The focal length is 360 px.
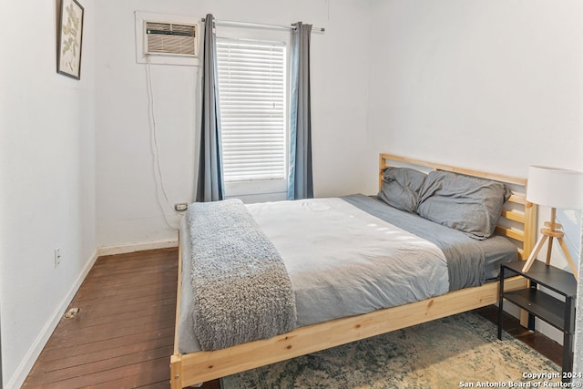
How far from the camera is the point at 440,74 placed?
124 inches

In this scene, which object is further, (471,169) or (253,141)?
(253,141)

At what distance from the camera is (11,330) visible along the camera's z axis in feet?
5.84

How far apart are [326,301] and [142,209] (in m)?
2.55

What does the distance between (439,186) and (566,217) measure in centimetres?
90

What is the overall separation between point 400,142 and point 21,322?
11.0ft

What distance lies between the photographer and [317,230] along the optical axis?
8.49ft

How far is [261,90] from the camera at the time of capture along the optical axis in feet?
13.0

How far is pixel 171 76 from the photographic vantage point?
3611 millimetres

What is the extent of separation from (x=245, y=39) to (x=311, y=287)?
2.89 m

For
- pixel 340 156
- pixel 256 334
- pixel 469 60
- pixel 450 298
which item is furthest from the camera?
pixel 340 156

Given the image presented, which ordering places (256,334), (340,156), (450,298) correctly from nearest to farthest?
(256,334)
(450,298)
(340,156)

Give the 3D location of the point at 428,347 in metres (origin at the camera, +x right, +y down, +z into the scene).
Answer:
(0.83, 0.92, 2.19)

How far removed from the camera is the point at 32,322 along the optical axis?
2.02m

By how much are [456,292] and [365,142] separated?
2.47m

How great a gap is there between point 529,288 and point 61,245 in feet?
10.4

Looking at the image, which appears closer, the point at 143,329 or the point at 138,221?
the point at 143,329

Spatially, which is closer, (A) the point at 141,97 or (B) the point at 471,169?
(B) the point at 471,169

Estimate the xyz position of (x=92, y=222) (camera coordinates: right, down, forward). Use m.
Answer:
(-1.87, 0.27, 3.42)

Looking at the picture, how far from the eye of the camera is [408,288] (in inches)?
80.5

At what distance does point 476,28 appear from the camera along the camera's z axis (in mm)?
2748

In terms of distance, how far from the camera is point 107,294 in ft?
9.25

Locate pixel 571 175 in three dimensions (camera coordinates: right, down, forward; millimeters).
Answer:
(1489, -102, 1931)
